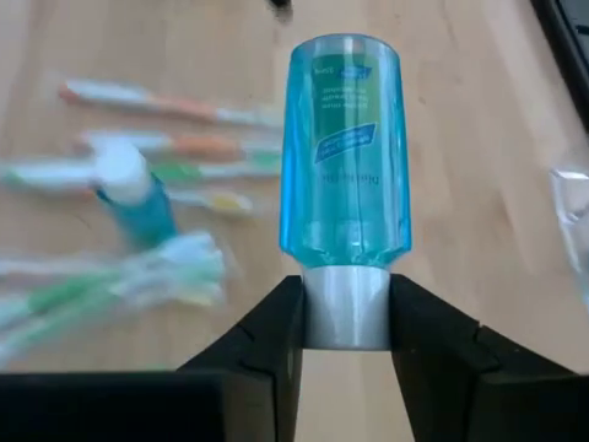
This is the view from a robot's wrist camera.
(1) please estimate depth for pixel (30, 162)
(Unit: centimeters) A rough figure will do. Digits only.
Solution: 27
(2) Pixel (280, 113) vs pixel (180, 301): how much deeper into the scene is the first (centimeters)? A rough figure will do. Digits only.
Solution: 8
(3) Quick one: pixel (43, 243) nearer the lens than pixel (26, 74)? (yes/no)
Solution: yes
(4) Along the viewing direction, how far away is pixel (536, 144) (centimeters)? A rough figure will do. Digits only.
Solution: 36
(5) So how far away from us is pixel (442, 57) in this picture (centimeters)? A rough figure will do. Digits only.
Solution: 38
